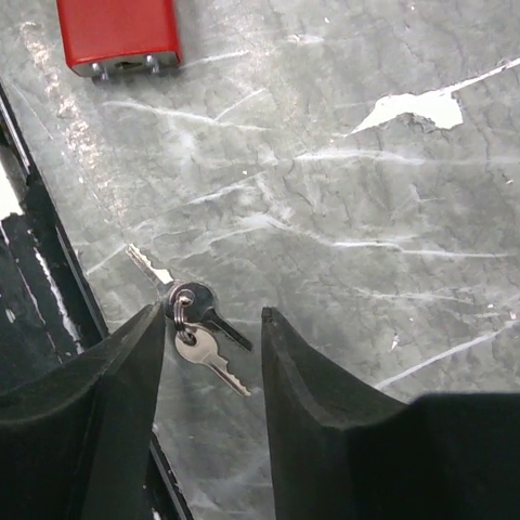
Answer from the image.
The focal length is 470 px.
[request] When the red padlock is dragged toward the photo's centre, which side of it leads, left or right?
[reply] right
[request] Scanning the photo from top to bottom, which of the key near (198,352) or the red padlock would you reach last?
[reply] the key
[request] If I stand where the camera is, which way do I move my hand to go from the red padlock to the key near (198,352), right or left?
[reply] right
